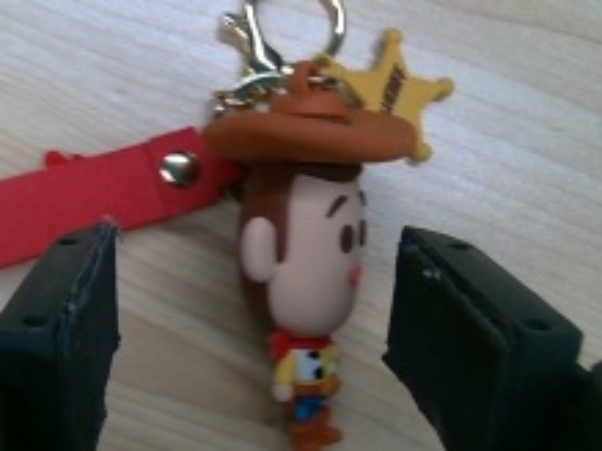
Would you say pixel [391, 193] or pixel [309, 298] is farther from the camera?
Pixel [391, 193], by depth.

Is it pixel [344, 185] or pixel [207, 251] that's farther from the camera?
I think pixel [207, 251].

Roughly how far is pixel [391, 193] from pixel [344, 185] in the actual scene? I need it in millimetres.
Estimated: 50 mm.

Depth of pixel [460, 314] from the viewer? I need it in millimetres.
84 mm, roughly.

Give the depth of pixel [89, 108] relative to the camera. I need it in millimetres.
124 mm, roughly.

